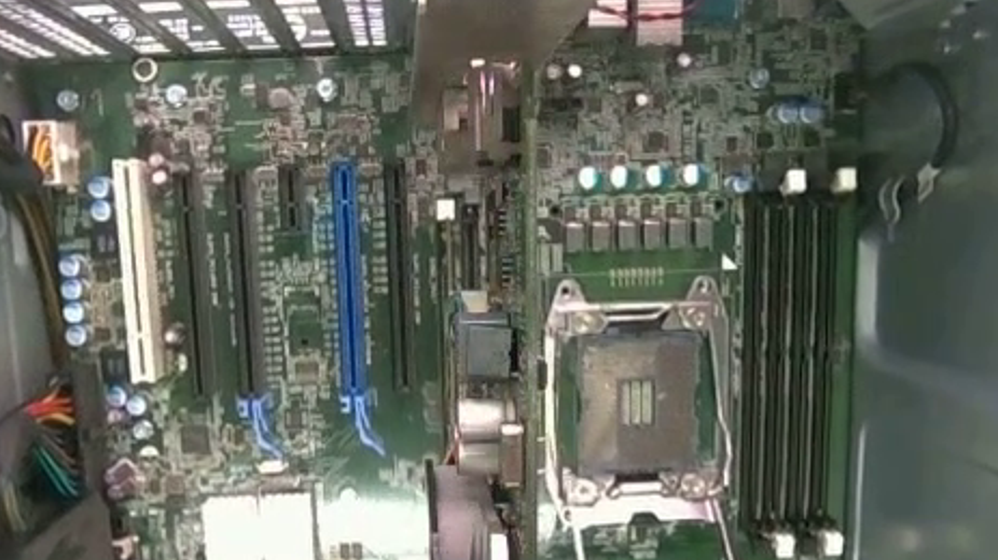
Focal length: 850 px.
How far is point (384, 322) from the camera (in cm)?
34.1
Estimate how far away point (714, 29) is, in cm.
32.9
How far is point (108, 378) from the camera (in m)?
0.340
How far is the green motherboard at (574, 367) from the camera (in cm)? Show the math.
Actual size ~ 30.3 cm
Edge pixels: (109, 417), (848, 338)
Size in pixels = sqrt((848 - 109)**2 + (417 - 338)**2) = 743 px
Depth = focal length * actual size / size in pixels = 850 * 30.3 / 743 = 34.7 cm
